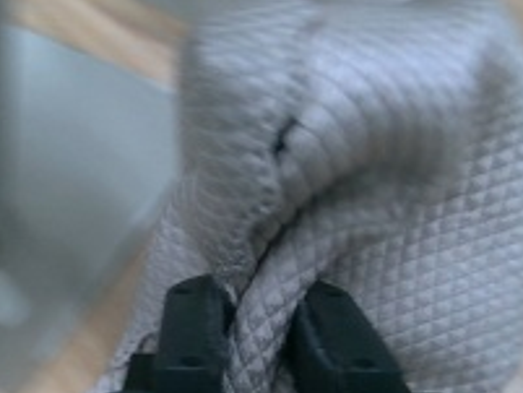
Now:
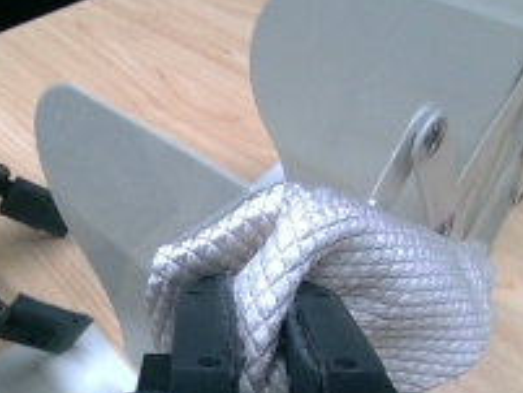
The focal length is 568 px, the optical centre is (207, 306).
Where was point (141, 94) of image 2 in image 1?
out of view
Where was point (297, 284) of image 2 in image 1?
moved
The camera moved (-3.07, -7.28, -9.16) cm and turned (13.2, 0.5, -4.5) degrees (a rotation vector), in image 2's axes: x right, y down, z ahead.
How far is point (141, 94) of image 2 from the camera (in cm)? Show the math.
In image 1: out of view, so can't triangulate
Depth ≈ 42.2 cm
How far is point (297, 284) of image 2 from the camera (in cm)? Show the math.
In image 1: it moved, so can't triangulate
Depth ≈ 10.1 cm
